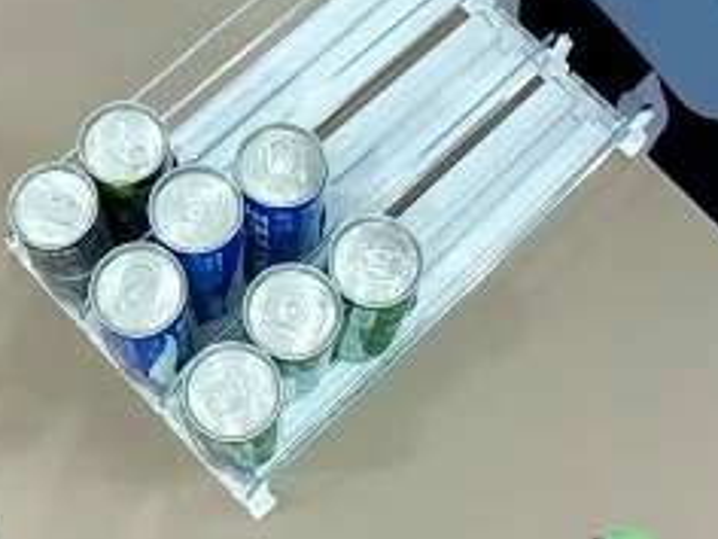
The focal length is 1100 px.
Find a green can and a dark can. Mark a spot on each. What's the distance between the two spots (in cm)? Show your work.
Green can: pixel (375, 251), depth ≈ 58.1 cm
Dark can: pixel (281, 159), depth ≈ 59.7 cm
Offset in the image plane ≈ 7.0 cm
Depth offset = 59.7 - 58.1 = 1.6 cm
Distance = √(offset in the image plane² + depth offset²) = √(7.0² + 1.6²) = 7.2 cm
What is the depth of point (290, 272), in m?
0.574
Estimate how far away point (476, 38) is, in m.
0.774
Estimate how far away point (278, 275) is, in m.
0.573
